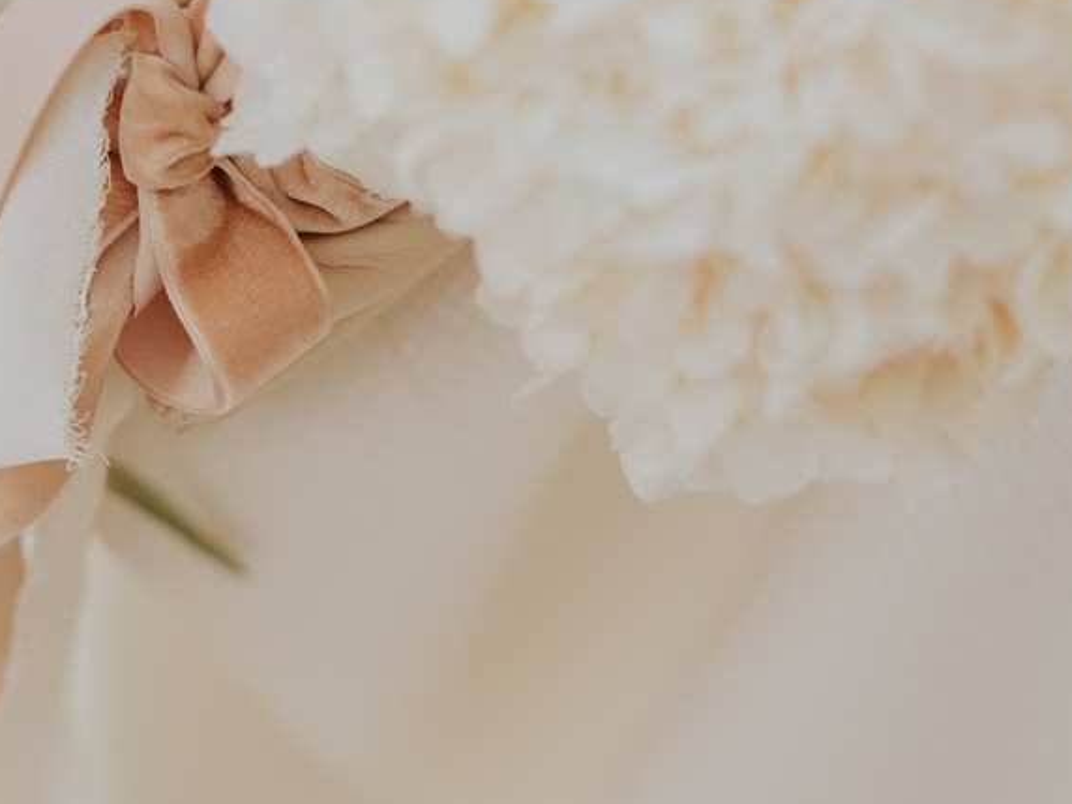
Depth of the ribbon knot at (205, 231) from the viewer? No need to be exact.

489 mm

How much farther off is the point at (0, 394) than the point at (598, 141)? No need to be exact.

71 mm

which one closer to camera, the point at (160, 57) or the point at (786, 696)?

The point at (160, 57)

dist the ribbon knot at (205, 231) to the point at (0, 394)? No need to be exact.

44 mm

